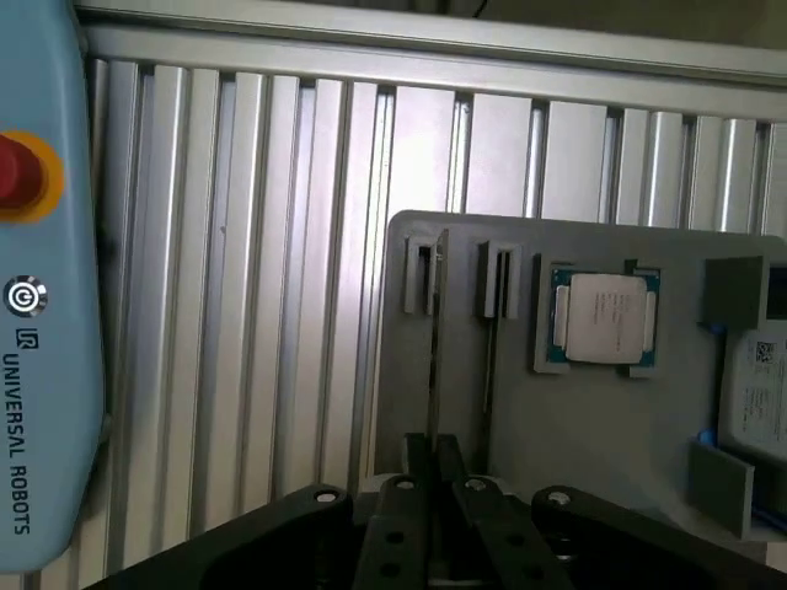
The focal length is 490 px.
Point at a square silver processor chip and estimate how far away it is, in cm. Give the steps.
Position in the image: (605, 322)
Endpoints: (603, 363), (607, 275)
Size in pixels = √((607 − 603)² + (363 − 275)²) = 88 px
Physical size ≈ 4.2 cm
Distance = focal length × physical size / size in pixels = 490 × 4.2 / 88 = 23.4 cm
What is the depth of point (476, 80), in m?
0.246
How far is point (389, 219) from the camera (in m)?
0.245
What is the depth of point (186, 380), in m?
0.243
